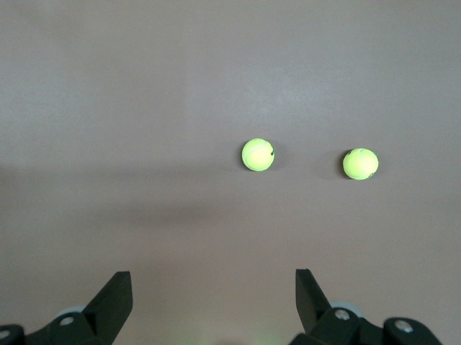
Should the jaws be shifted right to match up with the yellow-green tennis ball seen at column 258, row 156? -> yes
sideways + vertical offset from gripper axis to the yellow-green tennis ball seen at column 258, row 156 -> 6.6 cm right; 4.8 cm up
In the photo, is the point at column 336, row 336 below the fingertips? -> yes
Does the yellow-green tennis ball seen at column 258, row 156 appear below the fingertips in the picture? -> no
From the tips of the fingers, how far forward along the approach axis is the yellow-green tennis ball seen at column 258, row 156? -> 39.9 cm
